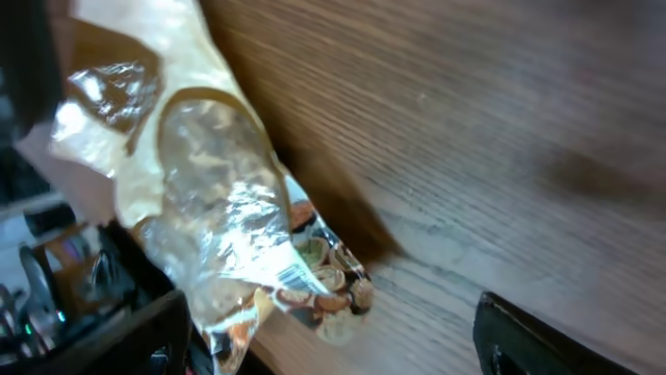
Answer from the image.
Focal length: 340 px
Operator: Where along the depth axis is the point at (304, 32), counting from the camera? I need it in cm.
Robot: 14.9cm
Operator: From the camera, how far is the point at (291, 125)? I need it in cm.
Robot: 17.2cm
Operator: Depth to the point at (244, 264), please. I need it in cm.
Robot: 18.2cm
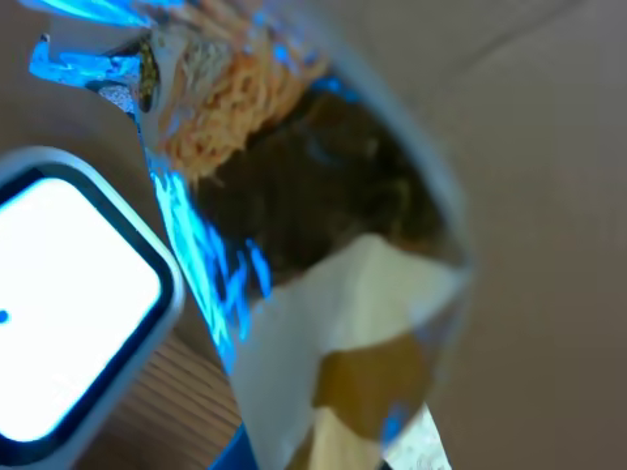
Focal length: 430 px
Operator: Where along the depth axis is the point at (470, 295), counting from the camera? I need it in cm.
Robot: 28.8cm
Operator: From the camera, how far is the point at (115, 379)? I need it in cm.
Robot: 14.7cm
Operator: Depth to the point at (507, 393), please. I need it in cm.
Robot: 35.0cm
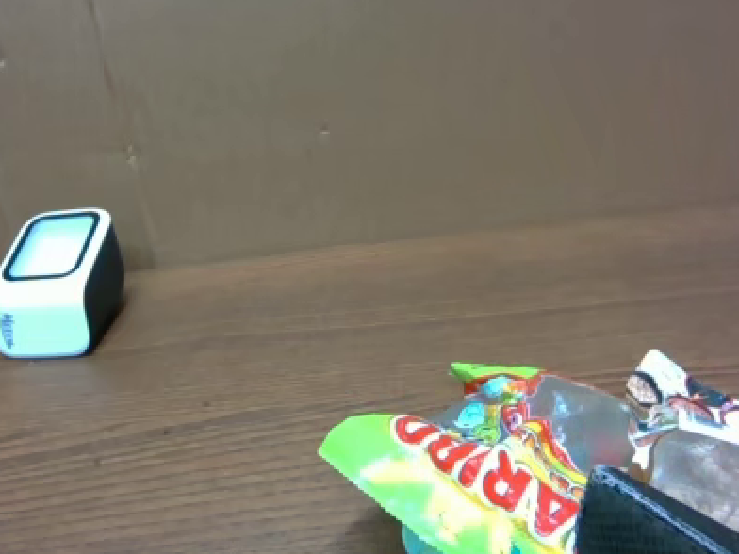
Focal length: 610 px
Operator: Where along the depth axis is the point at (572, 477), counting from the camera? I need it in cm.
Robot: 27.8cm
Operator: From the camera, how far is the point at (334, 404)? I need it in cm.
Robot: 40.8cm
Operator: Depth to the point at (132, 358), please. I need it in cm.
Robot: 47.3cm
